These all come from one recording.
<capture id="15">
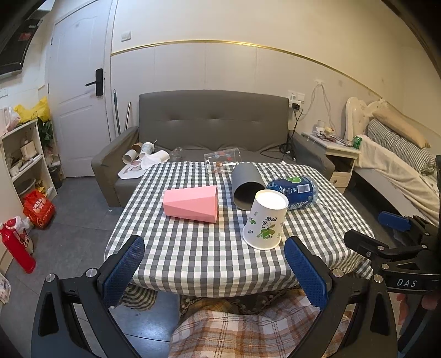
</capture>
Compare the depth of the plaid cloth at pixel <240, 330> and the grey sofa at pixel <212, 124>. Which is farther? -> grey sofa
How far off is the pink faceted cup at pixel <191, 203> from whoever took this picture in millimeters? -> 289
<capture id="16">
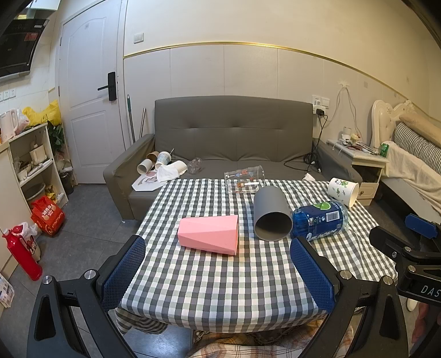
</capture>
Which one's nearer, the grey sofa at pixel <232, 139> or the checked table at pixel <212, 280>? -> checked table
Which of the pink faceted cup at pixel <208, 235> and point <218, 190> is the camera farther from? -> point <218, 190>
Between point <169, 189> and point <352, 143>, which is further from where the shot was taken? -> point <352, 143>
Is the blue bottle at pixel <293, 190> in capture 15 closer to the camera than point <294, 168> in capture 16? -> yes
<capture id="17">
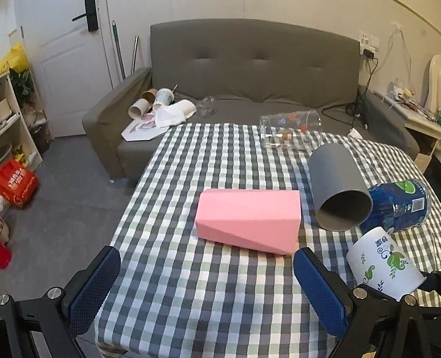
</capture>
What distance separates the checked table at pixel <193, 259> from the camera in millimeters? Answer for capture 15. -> 244
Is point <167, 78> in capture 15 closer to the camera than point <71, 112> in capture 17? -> yes
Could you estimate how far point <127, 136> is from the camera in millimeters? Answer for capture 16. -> 1311
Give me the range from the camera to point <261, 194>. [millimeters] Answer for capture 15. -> 254
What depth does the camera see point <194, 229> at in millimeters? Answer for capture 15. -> 297
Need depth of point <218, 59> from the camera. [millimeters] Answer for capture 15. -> 1003
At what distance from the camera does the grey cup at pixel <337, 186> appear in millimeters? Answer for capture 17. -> 198
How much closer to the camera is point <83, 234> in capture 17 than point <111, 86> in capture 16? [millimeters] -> 295
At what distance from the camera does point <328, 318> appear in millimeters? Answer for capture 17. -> 65
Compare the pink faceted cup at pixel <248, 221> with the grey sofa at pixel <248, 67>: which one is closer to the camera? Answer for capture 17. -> pink faceted cup
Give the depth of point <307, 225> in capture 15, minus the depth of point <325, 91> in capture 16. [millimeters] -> -795
